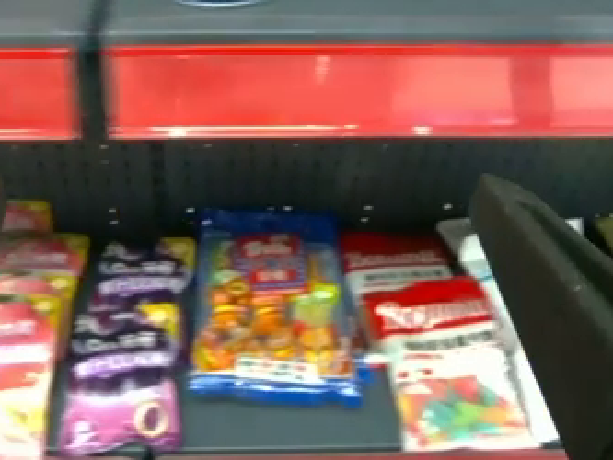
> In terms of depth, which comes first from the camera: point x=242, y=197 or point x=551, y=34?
point x=551, y=34
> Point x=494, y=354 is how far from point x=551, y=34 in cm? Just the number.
40.4
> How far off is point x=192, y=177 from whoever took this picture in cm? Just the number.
66.4
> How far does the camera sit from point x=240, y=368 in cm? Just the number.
56.0
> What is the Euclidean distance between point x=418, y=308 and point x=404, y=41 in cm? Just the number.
40.5
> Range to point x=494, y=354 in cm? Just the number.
61.8
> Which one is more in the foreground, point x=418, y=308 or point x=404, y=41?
point x=404, y=41
